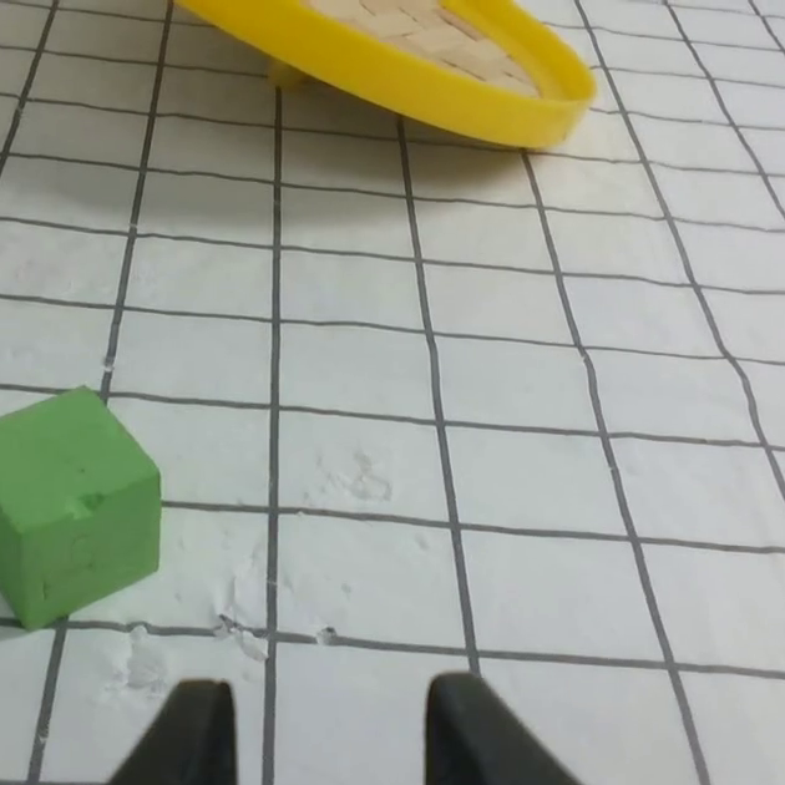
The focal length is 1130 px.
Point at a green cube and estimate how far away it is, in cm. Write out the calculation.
Position in the image: (56, 475)
Edges: (16, 411), (106, 595)
Span in the image = sqrt((106 - 16)**2 + (595 - 411)**2) = 205 px
True span ~ 4.6 cm
Depth = focal length * true span / span in the image = 1130 * 4.6 / 205 = 25.4 cm
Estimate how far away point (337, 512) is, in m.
0.290
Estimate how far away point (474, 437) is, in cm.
31.5
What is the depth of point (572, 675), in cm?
26.1
